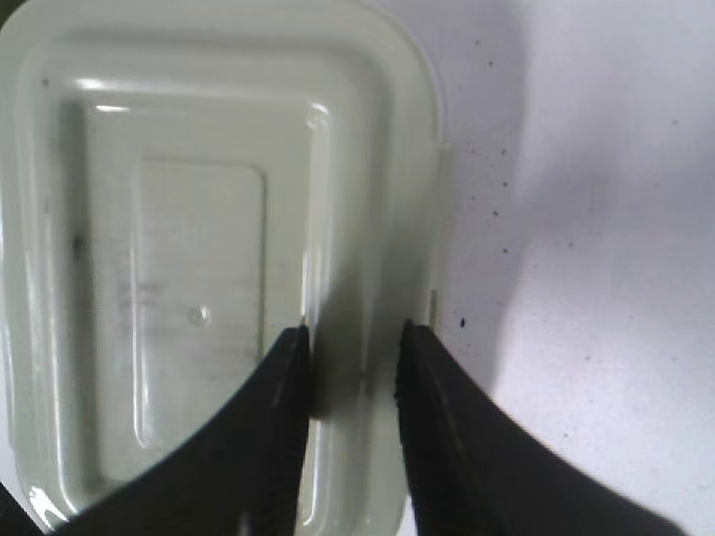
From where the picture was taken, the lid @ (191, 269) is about 0.127 meters away.
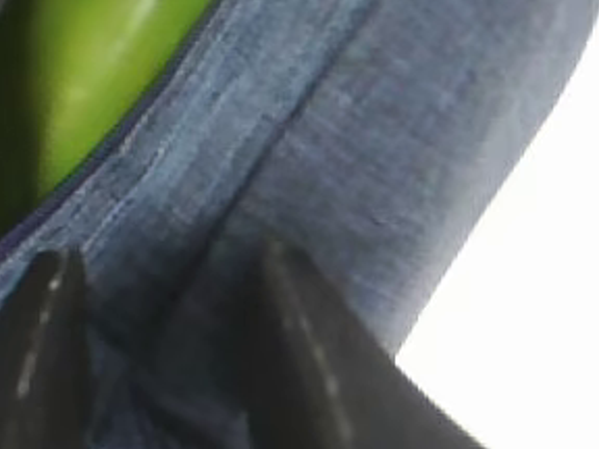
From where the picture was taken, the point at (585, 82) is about 0.279 meters away.
